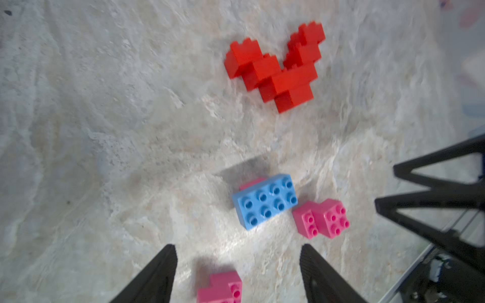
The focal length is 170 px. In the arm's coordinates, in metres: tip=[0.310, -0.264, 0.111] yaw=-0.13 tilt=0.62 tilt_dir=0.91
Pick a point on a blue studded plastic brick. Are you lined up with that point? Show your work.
Blue studded plastic brick: pixel (270, 197)
Spot straight below the gripper: (208, 207)
Error right in the picture ≈ 0.055 m
Error up in the picture ≈ 0.013 m
Picture right, in the arm's axes = (cos(yaw), sin(yaw)) = (cos(-0.13), sin(-0.13)) = (0.992, -0.130)
Picture up, in the arm's axes = (-sin(yaw), cos(yaw)) = (0.130, 0.992)
Move = error right × picture right + error up × picture up = 0.055 × (0.992, -0.130) + 0.013 × (0.130, 0.992) = (0.056, 0.006) m
Target = tip + move = (0.310, -0.264) + (0.056, 0.006) = (0.366, -0.258) m
Distance to move = √(0.056² + 0.006²) = 0.056 m
Lined up (within 0.02 m)? 0.056 ≥ 0.02, so no
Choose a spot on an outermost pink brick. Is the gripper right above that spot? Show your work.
Outermost pink brick: pixel (322, 218)
Spot straight below the gripper: (208, 207)
Error right in the picture ≈ 0.128 m
Error up in the picture ≈ -0.015 m
Picture right, in the arm's axes = (cos(yaw), sin(yaw)) = (cos(-0.13), sin(-0.13)) = (0.992, -0.130)
Picture up, in the arm's axes = (-sin(yaw), cos(yaw)) = (0.130, 0.992)
Move = error right × picture right + error up × picture up = 0.128 × (0.992, -0.130) + (-0.015) × (0.130, 0.992) = (0.125, -0.032) m
Target = tip + move = (0.310, -0.264) + (0.125, -0.032) = (0.435, -0.296) m
Distance to move = √(0.125² + (-0.032)²) = 0.129 m
Lined up (within 0.02 m)? 0.129 ≥ 0.02, so no
